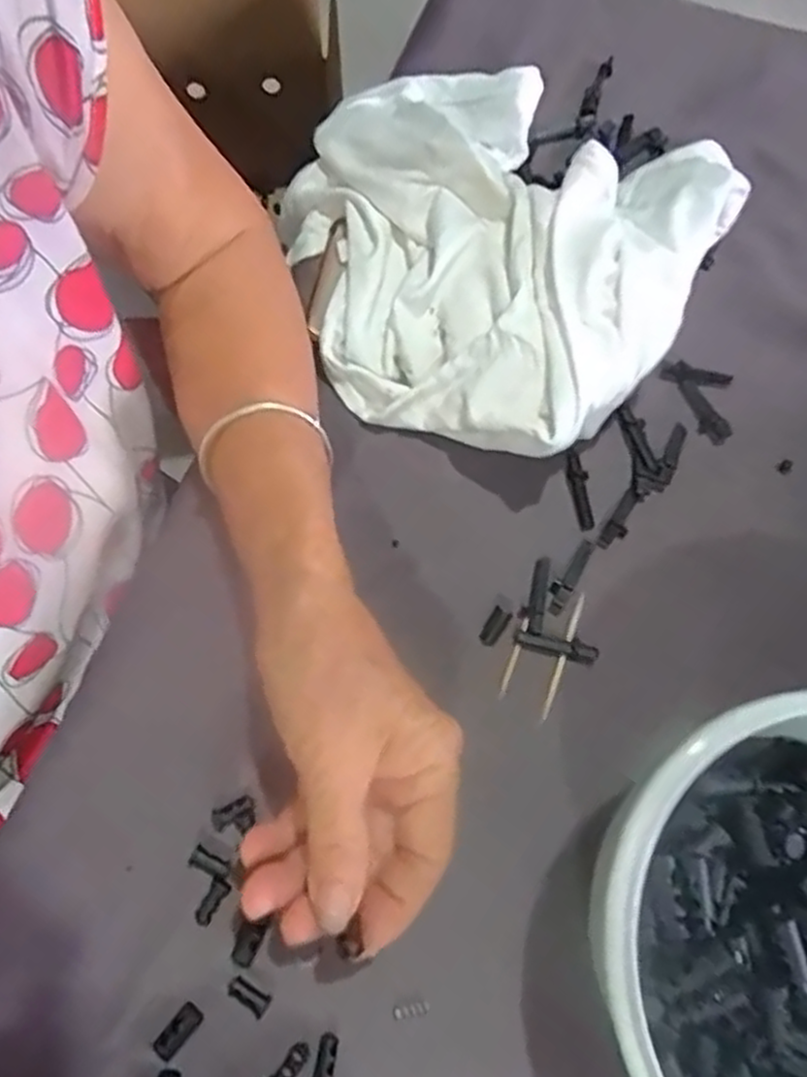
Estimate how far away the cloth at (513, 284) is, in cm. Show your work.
Endpoints: (279, 206), (743, 206)
True size ≈ 23.2 cm
Size in pixels = 743 − 279 = 464 px
Focal length ≈ 750 px
Distance from the camera = focal length × true size / size in pixels = 750 × 23.2 / 464 = 37.5 cm
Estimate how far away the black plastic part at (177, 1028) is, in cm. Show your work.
Endpoints: (198, 1007), (158, 1057)
True size ≈ 2.4 cm
Size in pixels = √((198 − 158)² + (1057 − 1007)²) = 64 px
Distance from the camera = focal length × true size / size in pixels = 750 × 2.4 / 64 = 28.1 cm
